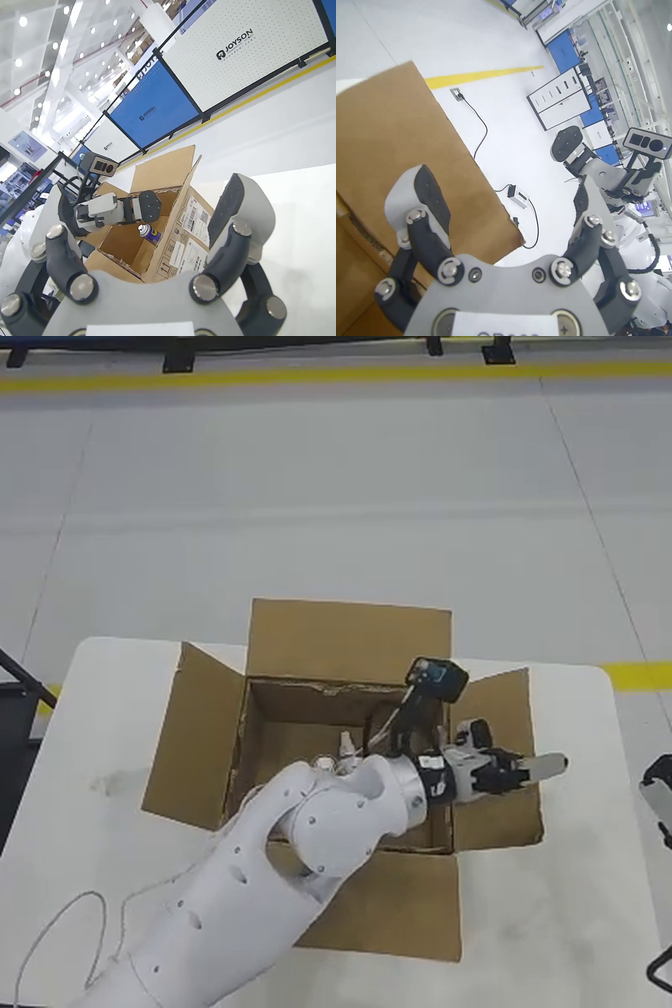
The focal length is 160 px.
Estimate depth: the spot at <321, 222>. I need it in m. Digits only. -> 0.33
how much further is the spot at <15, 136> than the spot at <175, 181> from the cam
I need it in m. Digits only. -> 2.33
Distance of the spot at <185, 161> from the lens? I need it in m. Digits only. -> 0.46
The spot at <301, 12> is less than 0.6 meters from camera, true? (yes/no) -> No
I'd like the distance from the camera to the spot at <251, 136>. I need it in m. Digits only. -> 1.58
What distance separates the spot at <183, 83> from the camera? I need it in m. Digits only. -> 2.28
